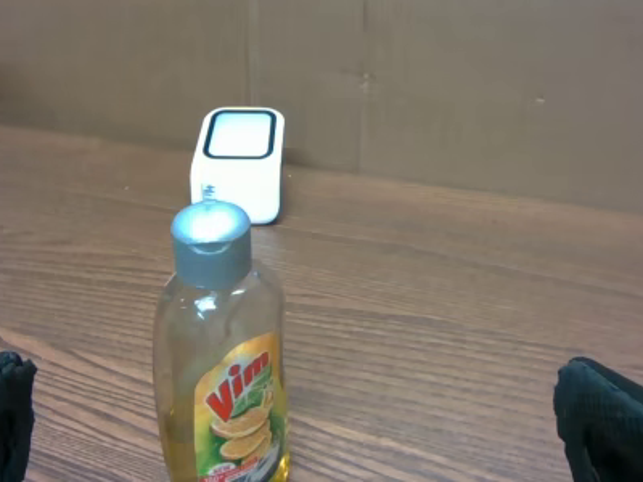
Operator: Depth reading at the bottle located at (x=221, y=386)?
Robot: Roughly 8.6in.
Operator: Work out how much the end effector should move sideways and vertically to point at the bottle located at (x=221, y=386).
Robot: Translate 1.5in left and 3.7in down.
